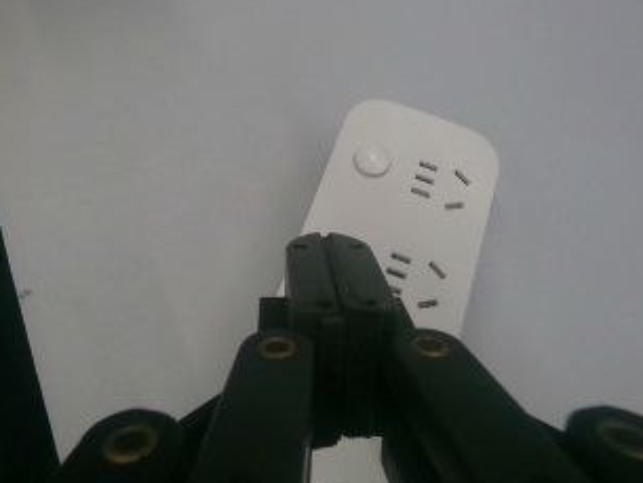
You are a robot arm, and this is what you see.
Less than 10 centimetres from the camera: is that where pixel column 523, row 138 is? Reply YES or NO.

NO

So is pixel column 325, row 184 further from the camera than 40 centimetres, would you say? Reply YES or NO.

NO

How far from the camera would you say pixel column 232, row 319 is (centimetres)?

About 19.0 centimetres from the camera.

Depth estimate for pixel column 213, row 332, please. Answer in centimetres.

Around 18.7 centimetres.

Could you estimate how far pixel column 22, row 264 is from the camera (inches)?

Approximately 7.2 inches.

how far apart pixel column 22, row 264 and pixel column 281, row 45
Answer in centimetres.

~16.8 centimetres

